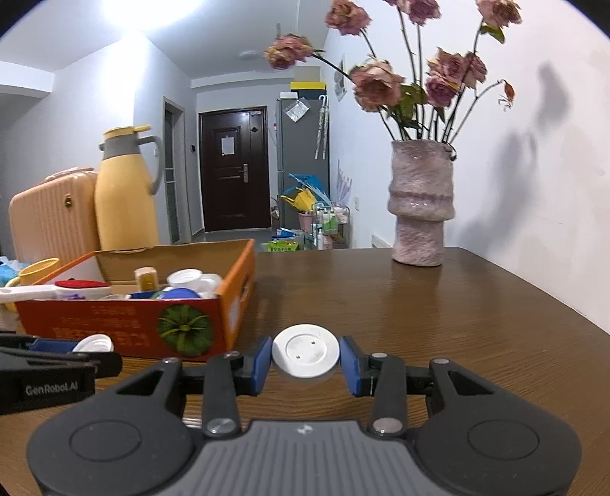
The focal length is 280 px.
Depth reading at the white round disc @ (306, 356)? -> 5.5 in
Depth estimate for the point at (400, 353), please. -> 10.6 in
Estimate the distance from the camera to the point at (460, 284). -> 17.3 in
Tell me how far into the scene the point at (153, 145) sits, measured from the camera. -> 107.2 in
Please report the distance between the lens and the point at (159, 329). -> 9.6 in
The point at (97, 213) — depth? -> 18.5 in
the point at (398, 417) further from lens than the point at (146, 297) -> No
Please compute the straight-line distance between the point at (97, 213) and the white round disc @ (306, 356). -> 22.7 in
